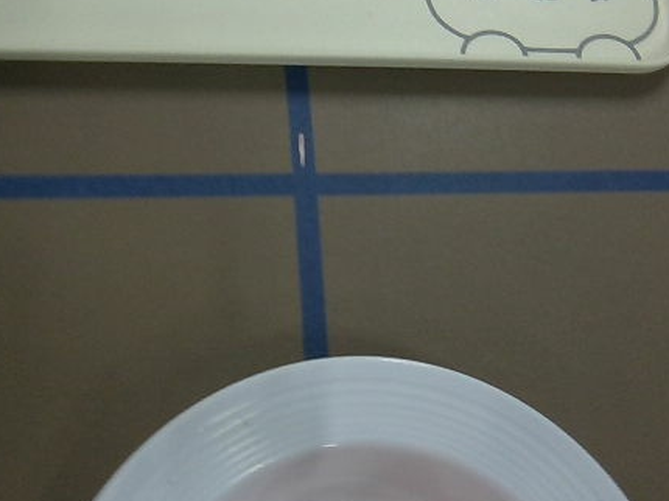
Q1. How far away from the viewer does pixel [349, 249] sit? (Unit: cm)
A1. 30.4

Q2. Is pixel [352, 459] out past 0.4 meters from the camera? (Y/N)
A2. N

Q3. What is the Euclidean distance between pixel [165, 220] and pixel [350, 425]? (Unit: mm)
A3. 115

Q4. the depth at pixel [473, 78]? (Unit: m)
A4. 0.335

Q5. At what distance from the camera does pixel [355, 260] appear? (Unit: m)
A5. 0.303

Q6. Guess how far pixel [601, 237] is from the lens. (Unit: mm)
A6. 319

